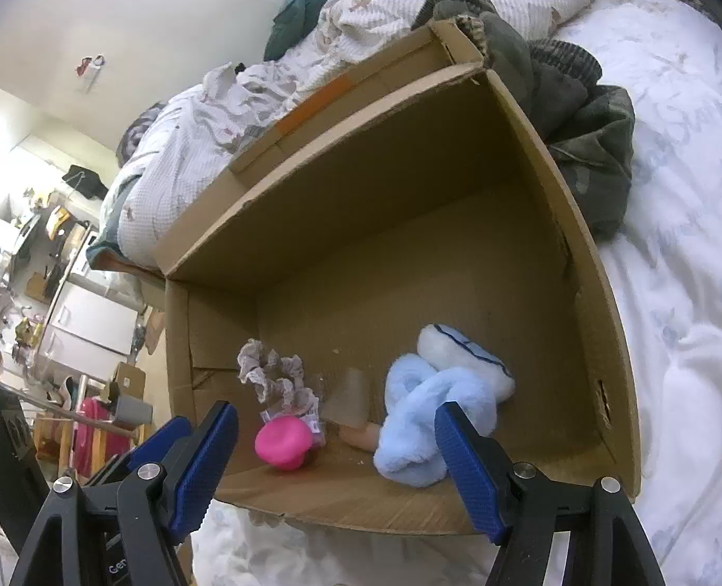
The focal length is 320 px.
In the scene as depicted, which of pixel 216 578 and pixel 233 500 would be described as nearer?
pixel 233 500

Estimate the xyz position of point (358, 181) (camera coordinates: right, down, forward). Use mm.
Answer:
(-1, -68, 188)

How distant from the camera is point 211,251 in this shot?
22.9 cm

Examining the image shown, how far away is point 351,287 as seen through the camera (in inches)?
10.39

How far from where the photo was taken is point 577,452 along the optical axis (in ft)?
0.408

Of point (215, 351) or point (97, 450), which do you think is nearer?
point (215, 351)

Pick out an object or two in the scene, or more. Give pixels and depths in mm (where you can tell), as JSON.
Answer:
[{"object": "frilly beige scrunchie", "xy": [273, 374]}, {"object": "open cardboard box", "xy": [598, 295], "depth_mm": 93}, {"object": "pink round toy", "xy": [284, 444], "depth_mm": 218}, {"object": "fluffy light-blue cloth", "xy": [420, 416], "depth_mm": 142}]

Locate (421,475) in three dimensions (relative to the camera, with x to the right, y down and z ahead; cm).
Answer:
(3.2, 9.1, 14.2)

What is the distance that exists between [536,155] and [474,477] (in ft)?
0.389

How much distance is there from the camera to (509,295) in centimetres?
19.2

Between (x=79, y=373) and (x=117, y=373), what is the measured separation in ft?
1.460

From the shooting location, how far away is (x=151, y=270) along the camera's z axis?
530mm

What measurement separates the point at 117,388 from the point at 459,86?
81.53 inches

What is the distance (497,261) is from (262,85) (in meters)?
0.812

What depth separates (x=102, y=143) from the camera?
1225mm

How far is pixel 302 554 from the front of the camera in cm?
20.2

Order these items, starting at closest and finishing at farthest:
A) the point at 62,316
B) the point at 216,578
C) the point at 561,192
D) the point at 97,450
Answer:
the point at 561,192 < the point at 216,578 < the point at 97,450 < the point at 62,316

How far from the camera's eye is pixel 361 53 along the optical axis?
0.336 m
